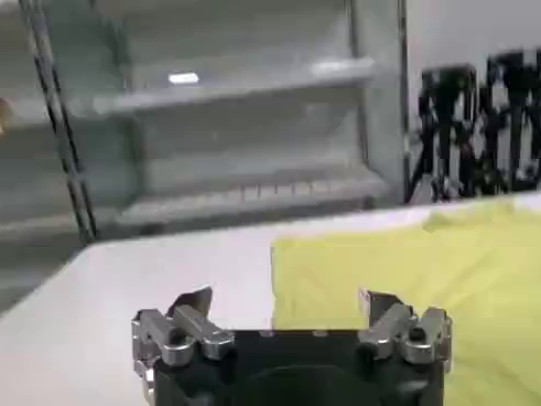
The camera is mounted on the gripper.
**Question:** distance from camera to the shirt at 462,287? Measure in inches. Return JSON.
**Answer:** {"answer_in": 16.8}

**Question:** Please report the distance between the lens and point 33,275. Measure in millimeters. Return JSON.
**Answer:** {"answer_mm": 1578}

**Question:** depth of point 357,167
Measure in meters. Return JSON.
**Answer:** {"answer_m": 1.428}

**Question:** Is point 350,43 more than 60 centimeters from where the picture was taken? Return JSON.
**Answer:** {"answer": true}

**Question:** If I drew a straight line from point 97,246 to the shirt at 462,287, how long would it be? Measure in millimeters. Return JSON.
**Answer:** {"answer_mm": 655}

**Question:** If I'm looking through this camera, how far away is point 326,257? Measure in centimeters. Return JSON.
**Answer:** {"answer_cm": 54.2}

